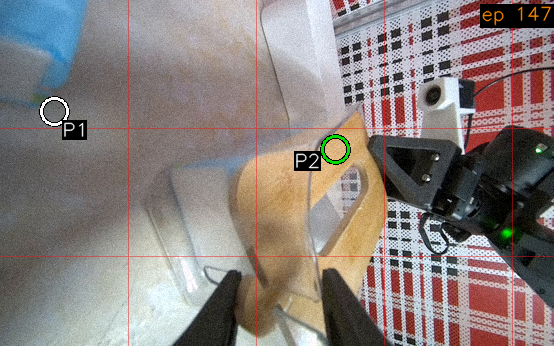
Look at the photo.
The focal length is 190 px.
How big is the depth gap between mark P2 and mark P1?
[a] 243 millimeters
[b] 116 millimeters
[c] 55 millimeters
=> c
